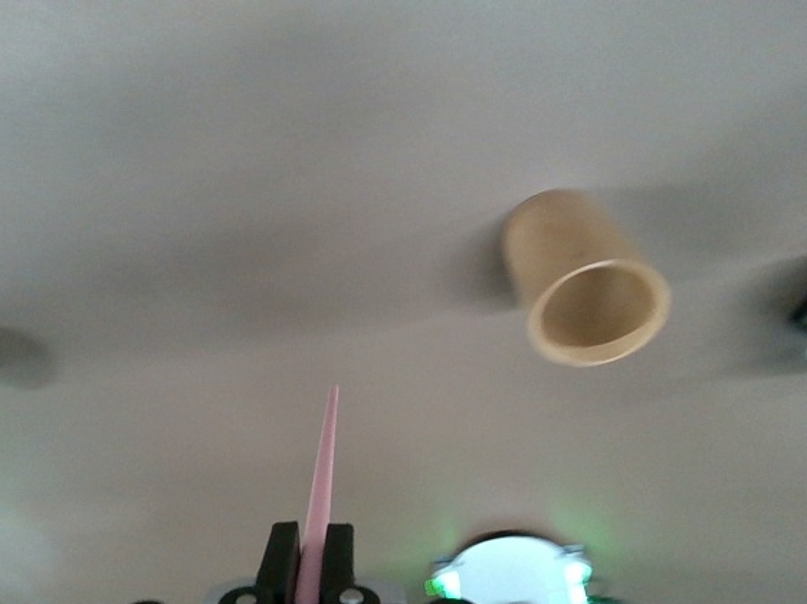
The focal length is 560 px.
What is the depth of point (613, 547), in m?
0.693
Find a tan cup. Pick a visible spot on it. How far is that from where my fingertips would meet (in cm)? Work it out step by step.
Where the fingertips would meet: pixel (313, 550), depth ≈ 16.4 cm
Tan cup: pixel (597, 302), depth ≈ 41.4 cm
Ahead = object depth − fingertip depth = 41.4 − 16.4 = 25.0 cm
Right of the fingertips ≈ 19.6 cm
Down from the fingertips ≈ -9.3 cm
Straight-line distance = √(ahead² + right² + down²) = √(25.0² + 19.6² + (-9.3)²) = 33.1 cm
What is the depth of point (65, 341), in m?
0.556
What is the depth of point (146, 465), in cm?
65.6
